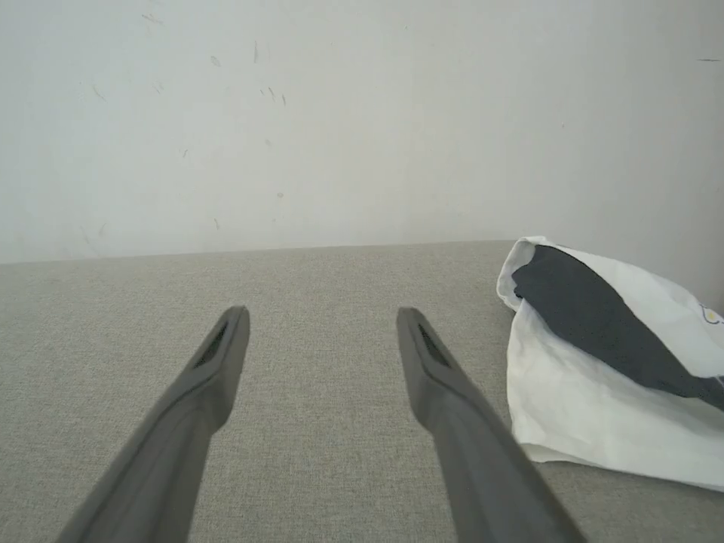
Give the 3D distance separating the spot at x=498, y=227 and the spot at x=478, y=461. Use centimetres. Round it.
68 centimetres.

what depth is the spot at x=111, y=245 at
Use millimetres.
678 millimetres.

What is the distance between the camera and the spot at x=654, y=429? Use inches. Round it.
9 inches.

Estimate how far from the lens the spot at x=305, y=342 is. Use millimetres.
316 millimetres.

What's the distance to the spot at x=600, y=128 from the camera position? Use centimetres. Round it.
62 centimetres.

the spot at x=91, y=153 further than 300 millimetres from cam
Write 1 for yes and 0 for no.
1

